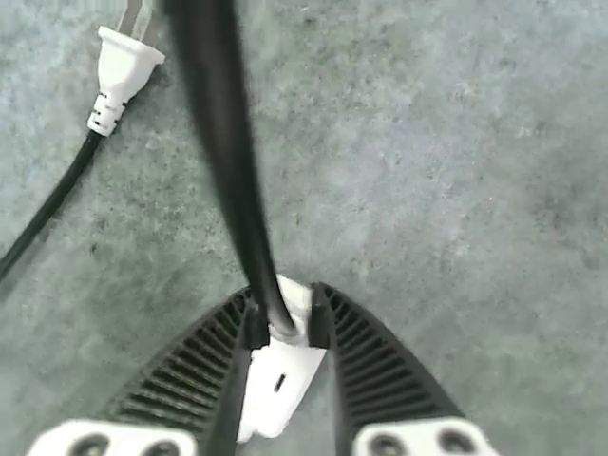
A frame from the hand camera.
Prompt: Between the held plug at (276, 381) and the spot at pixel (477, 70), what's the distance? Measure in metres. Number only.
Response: 0.150

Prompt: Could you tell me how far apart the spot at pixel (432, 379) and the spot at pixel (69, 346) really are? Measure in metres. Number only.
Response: 0.144

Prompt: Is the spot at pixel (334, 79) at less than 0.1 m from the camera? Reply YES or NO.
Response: NO

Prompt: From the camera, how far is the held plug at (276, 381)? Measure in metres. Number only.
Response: 0.146

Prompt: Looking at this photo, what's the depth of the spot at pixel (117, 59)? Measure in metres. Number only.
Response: 0.178

